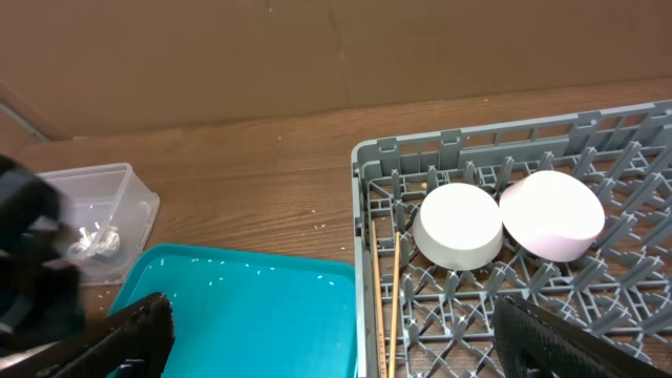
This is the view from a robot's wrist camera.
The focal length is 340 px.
[request] To grab the small white bowl at pixel (458, 236), do I steer left or right? Format: JSON
[reply] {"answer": "right"}
[request] In the approach direction, what's the distance between the fingertips and the small white bowl at pixel (458, 236)? Report lengths in centimeters. Format: JSON
[reply] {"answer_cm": 28.4}
